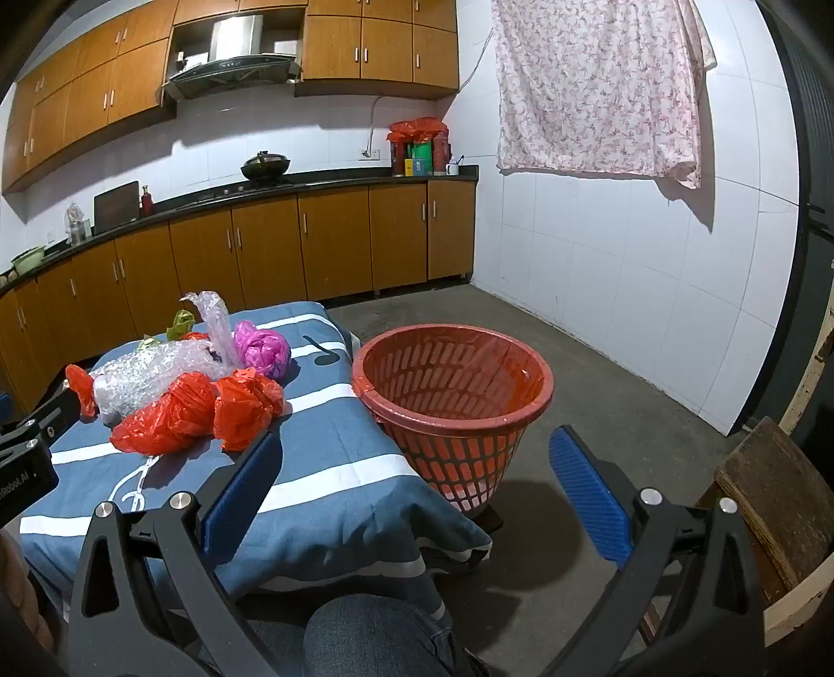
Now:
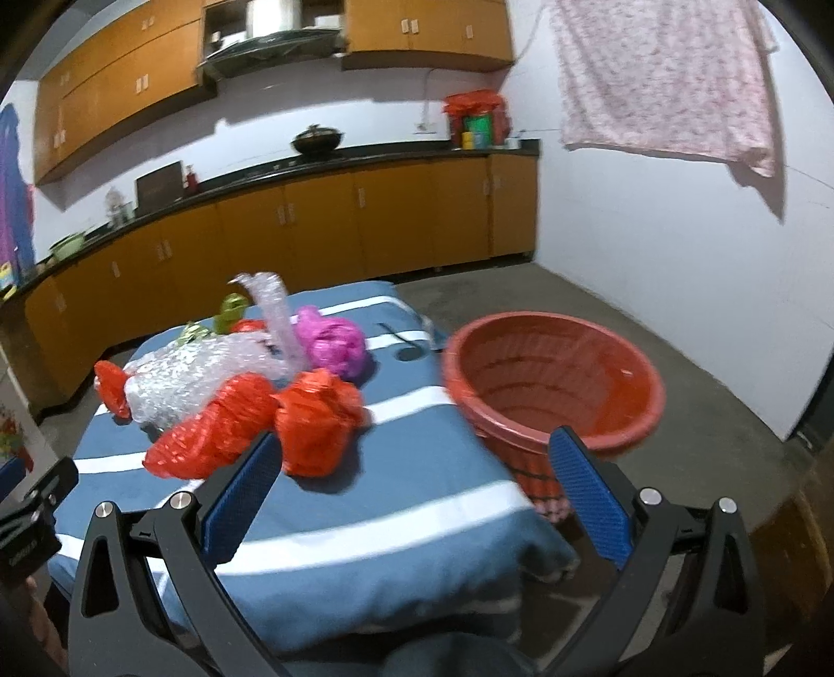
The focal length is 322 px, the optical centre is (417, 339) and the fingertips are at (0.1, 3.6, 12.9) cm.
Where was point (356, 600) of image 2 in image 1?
[271, 544]
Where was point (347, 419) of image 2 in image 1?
[269, 406]
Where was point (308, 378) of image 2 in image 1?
[239, 373]
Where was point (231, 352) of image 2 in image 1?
[181, 354]
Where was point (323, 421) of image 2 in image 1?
[247, 401]
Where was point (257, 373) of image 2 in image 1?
[201, 371]
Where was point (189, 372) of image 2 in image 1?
[148, 369]
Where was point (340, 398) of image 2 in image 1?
[264, 389]
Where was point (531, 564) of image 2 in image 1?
[429, 533]
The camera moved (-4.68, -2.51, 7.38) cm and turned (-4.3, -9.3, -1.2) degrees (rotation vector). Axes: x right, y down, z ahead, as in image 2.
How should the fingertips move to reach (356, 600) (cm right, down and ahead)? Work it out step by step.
Same point in image 1: (271, 544)
Lens distortion: too large to triangulate
Depth by eye ≈ 16.0 cm
Right of the camera ≈ -4.1 cm
Down from the camera ≈ 17.5 cm
Offset = (right, down, depth) − fingertips = (-4.1, 17.5, 16.0) − (0.1, 3.6, 12.9) = (-4.2, 13.9, 3.1) cm
Would closing now pinch that exact spot? no
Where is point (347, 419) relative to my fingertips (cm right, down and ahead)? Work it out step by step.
Same point in image 1: (269, 406)
Lens distortion: too large to triangulate
Depth by eye ≈ 27.6 cm
Right of the camera ≈ -6.2 cm
Down from the camera ≈ 7.1 cm
Offset = (right, down, depth) − fingertips = (-6.2, 7.1, 27.6) − (0.1, 3.6, 12.9) = (-6.3, 3.5, 14.7) cm
Would closing now pinch that exact spot? no
